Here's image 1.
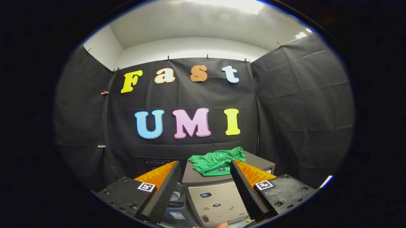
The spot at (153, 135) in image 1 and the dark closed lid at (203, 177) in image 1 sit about 75.7 centimeters from each other.
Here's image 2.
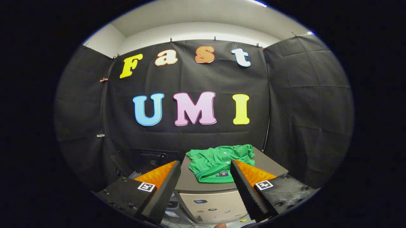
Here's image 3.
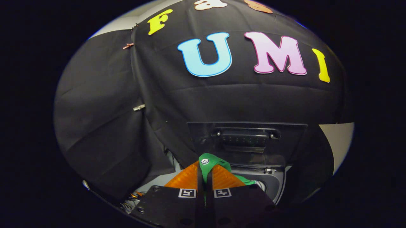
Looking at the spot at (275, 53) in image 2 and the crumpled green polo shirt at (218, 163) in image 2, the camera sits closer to the crumpled green polo shirt at (218, 163) in image 2.
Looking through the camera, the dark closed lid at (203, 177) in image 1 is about 33.4 centimeters away.
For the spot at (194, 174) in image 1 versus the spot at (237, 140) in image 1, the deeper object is the spot at (237, 140) in image 1.
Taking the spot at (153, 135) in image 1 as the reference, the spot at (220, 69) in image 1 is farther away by 22.1 centimeters.
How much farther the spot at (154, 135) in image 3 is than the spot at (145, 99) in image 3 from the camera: 16.9 centimeters.
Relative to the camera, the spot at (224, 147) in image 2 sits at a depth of 46.2 centimeters.
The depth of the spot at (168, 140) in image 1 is 91.7 centimeters.
